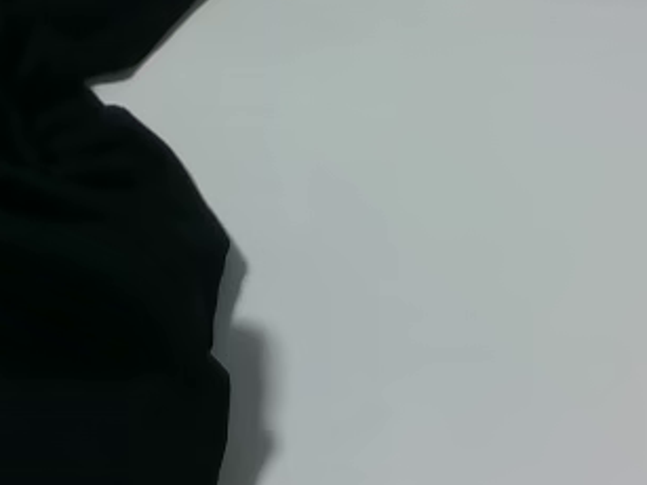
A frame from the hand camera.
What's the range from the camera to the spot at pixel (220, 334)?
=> 16.6 inches or so.
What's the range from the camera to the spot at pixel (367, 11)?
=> 20.5 inches or so.
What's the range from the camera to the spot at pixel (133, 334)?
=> 16.2 inches or so.
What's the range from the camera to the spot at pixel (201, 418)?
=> 15.5 inches or so.
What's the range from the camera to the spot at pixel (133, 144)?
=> 18.6 inches or so.
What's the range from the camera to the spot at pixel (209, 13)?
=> 20.4 inches or so.
